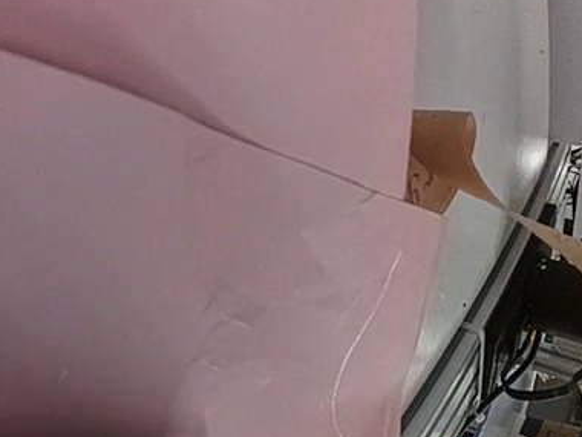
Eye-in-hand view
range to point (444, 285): 289 mm
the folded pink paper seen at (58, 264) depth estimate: 60 mm
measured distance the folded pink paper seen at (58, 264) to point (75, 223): 6 mm
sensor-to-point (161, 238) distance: 73 mm
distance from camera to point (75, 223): 61 mm
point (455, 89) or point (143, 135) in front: point (143, 135)
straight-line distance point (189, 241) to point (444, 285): 237 mm
